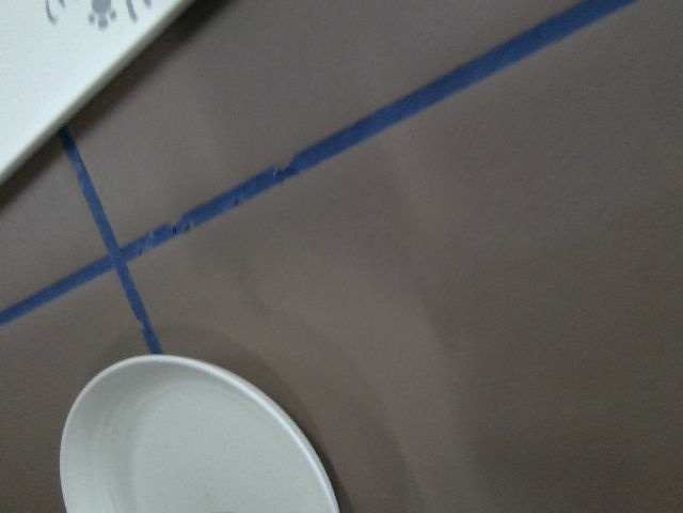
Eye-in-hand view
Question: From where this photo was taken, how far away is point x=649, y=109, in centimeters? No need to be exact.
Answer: Close to 20 centimeters.

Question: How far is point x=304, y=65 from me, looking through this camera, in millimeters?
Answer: Its depth is about 249 millimeters.

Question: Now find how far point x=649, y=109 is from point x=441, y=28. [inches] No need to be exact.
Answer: Around 4 inches, point to point.

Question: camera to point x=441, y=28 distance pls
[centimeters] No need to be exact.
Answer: I'd say 22 centimeters.

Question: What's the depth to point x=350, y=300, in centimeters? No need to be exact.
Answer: 26 centimeters from the camera.

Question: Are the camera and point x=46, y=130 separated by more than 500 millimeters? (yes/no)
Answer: no

